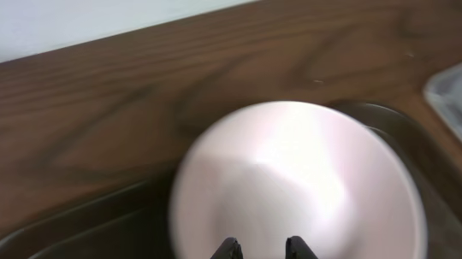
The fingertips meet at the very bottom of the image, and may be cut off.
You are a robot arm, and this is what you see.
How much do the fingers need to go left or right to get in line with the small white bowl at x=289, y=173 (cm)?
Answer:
1.9 centimeters right
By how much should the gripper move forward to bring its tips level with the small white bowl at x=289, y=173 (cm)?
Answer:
7.5 centimeters
